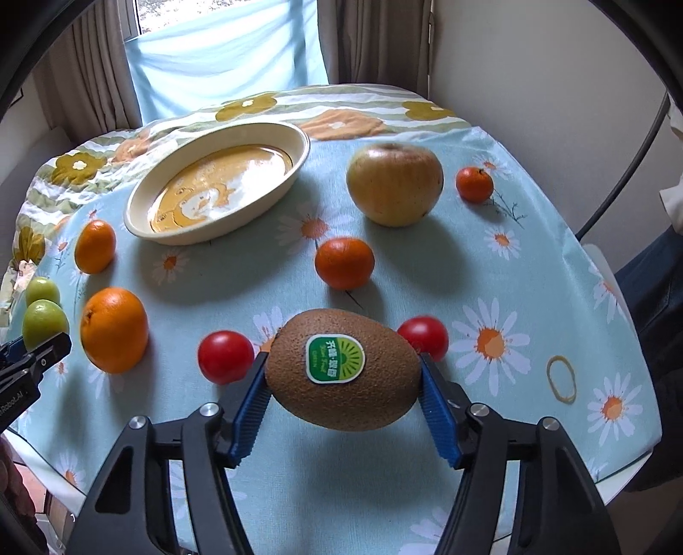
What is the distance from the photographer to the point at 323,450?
0.394 ft

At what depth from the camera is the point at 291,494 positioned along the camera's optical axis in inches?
4.17

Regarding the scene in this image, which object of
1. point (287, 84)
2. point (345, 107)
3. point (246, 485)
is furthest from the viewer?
point (287, 84)

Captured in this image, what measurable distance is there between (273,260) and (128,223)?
14.8cm

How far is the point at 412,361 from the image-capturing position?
0.10 meters

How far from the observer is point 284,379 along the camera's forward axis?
8.9 cm

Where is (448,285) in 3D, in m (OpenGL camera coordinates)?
(0.073, 0.004, -0.172)

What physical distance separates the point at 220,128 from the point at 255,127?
49 mm

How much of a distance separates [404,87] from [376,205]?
55.20 inches

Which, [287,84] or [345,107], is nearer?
[345,107]

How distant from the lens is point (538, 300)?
16.3 cm

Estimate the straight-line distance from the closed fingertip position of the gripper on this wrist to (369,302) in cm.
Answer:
5.1

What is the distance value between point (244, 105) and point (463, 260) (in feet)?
3.49

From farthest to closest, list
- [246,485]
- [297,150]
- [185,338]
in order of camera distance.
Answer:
[297,150]
[185,338]
[246,485]

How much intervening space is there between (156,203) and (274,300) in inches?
7.76

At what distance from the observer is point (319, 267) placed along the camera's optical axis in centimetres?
15.6

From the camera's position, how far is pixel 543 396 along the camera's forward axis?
12.5 centimetres

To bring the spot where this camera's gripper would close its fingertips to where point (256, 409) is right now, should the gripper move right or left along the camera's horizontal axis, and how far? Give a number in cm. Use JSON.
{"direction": "left", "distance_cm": 3.2}

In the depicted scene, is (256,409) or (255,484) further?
(255,484)

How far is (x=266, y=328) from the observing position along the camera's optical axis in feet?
0.52

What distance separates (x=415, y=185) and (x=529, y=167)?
0.81 metres

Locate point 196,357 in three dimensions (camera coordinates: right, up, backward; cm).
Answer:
(-9.5, -4.2, -14.7)

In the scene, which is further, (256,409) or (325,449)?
(325,449)

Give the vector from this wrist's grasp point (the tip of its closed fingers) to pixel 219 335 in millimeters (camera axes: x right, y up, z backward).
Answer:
(-68, 13, 0)

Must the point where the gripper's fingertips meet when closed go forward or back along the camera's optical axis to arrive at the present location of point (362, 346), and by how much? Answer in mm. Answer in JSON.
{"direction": "back", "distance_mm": 37}

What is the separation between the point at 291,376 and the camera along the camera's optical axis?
8.9cm

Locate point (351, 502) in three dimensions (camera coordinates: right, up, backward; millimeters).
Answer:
(5, -109, -103)
